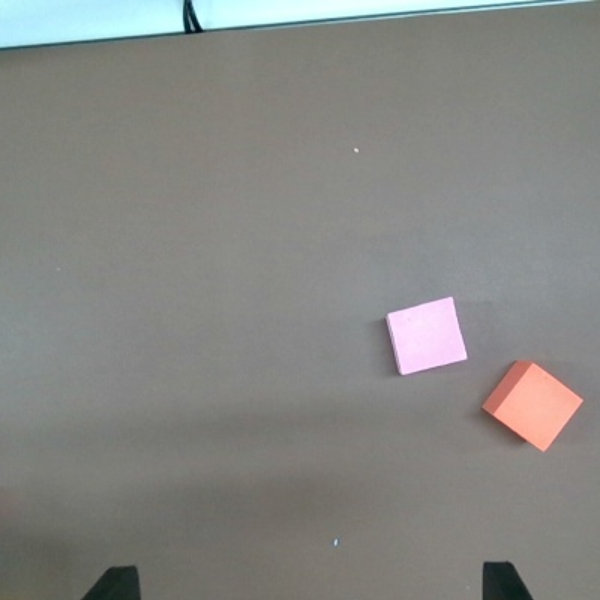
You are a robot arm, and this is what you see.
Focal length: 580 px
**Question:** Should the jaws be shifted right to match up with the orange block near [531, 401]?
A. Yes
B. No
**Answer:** A. Yes

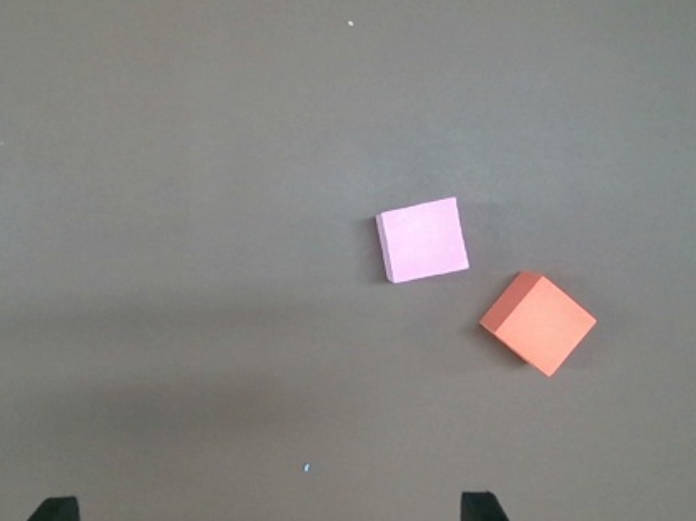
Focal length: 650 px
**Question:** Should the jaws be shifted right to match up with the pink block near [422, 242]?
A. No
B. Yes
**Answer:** B. Yes

